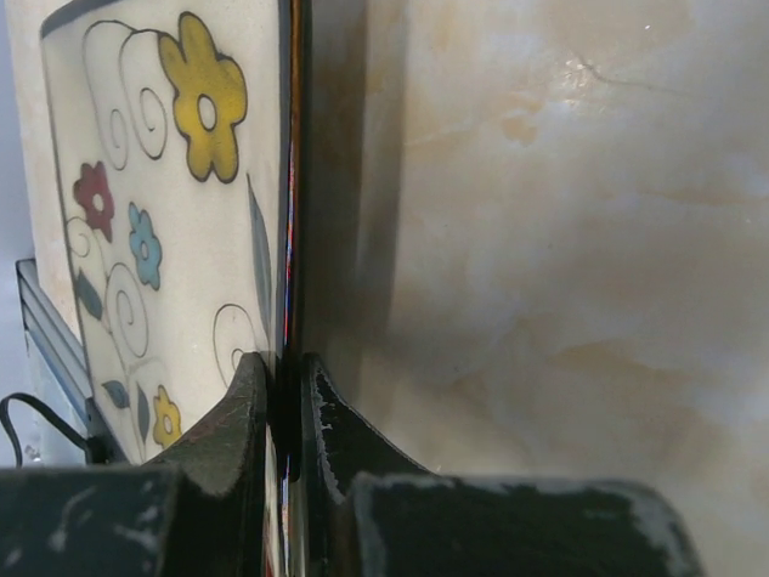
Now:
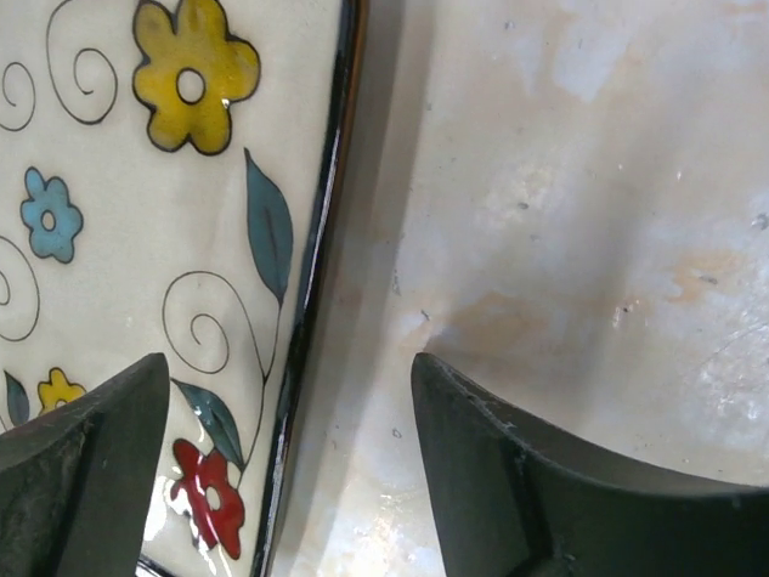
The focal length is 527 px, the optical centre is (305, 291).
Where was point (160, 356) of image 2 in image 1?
moved
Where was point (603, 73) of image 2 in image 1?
out of view
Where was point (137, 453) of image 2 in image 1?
on the gripper
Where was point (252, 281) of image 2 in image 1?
moved
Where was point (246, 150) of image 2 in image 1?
moved
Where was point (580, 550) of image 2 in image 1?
on the gripper
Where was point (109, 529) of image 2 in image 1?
on the gripper
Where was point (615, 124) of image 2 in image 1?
out of view
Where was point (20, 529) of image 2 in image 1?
on the gripper
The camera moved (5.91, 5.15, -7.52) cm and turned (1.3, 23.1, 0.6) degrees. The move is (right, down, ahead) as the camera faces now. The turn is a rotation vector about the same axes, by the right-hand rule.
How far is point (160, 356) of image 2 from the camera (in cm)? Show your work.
In image 1: it moved, so can't triangulate
Estimated depth ≈ 14.5 cm
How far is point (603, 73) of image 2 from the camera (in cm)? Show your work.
In image 1: out of view, so can't triangulate
Estimated depth ≈ 11.9 cm
